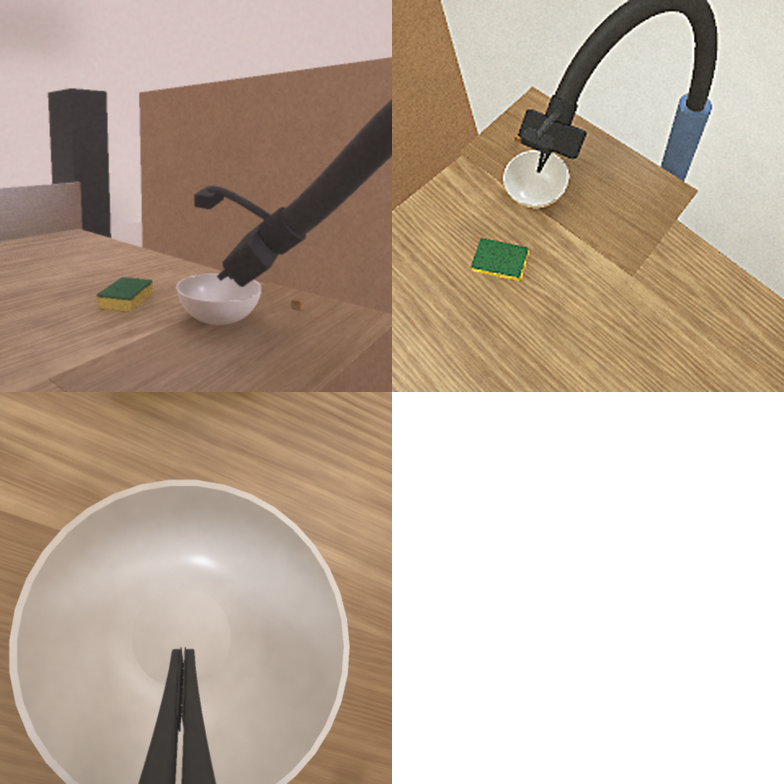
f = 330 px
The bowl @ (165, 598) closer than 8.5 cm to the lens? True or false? False
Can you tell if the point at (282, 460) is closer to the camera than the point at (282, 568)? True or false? False
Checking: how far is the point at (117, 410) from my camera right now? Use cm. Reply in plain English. The point at (117, 410) has a depth from the camera of 21.7 cm.
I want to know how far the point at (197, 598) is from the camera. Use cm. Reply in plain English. From the lens, the point at (197, 598) is about 20.6 cm away.
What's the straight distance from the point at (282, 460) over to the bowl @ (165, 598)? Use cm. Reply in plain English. The segment joining the point at (282, 460) and the bowl @ (165, 598) has a length of 12.6 cm.
